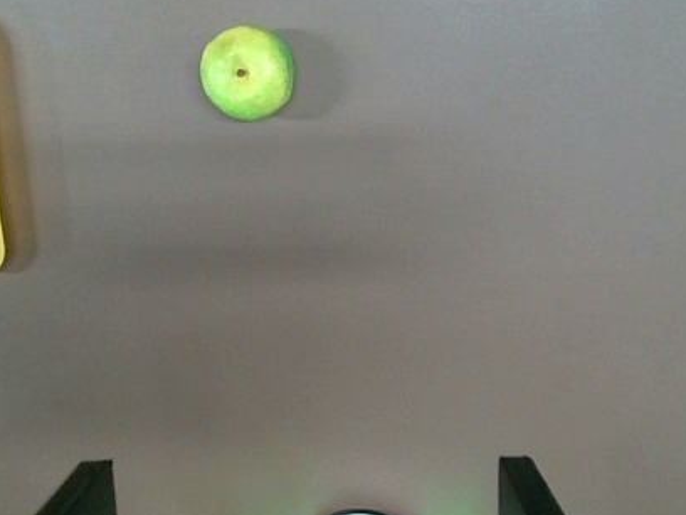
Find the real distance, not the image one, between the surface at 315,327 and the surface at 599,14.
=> 398mm
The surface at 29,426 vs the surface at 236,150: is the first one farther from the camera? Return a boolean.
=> true
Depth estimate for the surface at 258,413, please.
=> The camera is 723mm from the surface at 258,413.
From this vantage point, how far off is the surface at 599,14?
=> It's about 545mm away.
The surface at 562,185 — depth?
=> 599mm or so.
